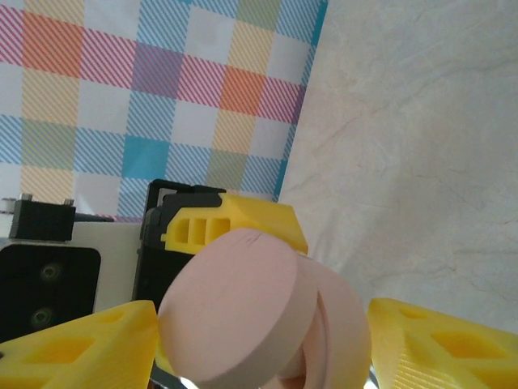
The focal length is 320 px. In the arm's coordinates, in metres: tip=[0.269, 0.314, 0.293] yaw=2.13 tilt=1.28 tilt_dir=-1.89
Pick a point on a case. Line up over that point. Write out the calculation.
Case: pixel (244, 325)
Where the gripper would land: (260, 315)
Offset right in the image ≈ 0.019 m, ignoring height (the point only appears left of the landing spot because of the viewpoint)
Offset up in the image ≈ -0.002 m
Image right, in the arm's axes = (cos(yaw), sin(yaw)) = (cos(2.13), sin(2.13)) = (-0.531, 0.848)
Image up, in the arm's axes = (-sin(yaw), cos(yaw)) = (-0.848, -0.531)
Move = offset right · image right + offset up · image up = 0.019 · (-0.531, 0.848) + (-0.002) · (-0.848, -0.531) = (-0.008, 0.017) m
Goal = tip + move = (0.269, 0.314) + (-0.008, 0.017) = (0.261, 0.331) m
Distance to move = √((-0.008)² + 0.017²) = 0.019 m
Lined up to begin with (within 0.02 m)? 0.019 < 0.02, so yes
